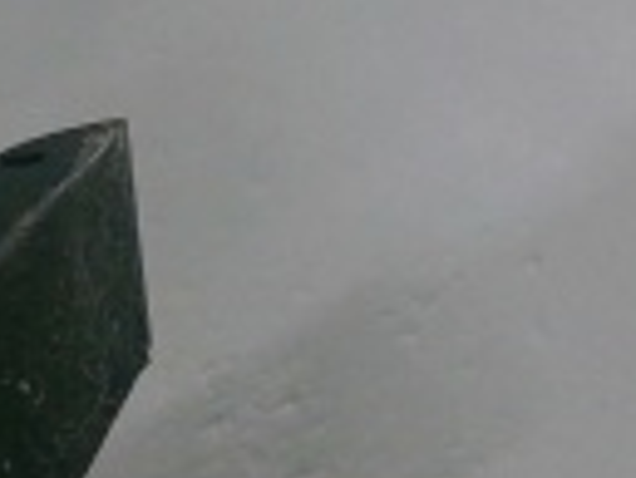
Please report the distance between the lens and the point at <599, 101>. Give it in millimetres.
153 millimeters
Quick sanity check: the point at <293, 411> more than 56 millimeters out from the camera? Yes or no?
yes
How far does the camera sit from the point at <120, 337> in millimetres?
103 millimeters
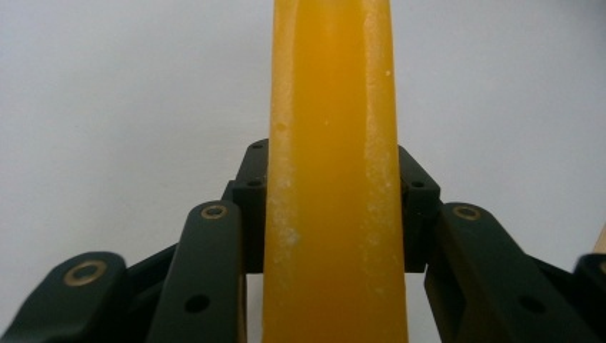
Please report the distance between the lens and the orange bar at <332, 179>. Give it in millimetres.
73 millimeters
Quick sanity check: the point at <243, 189> more than 50 millimeters out from the camera? Yes or no?
yes
How far does the camera sit from the point at <297, 295> in millimetres?
67 millimeters
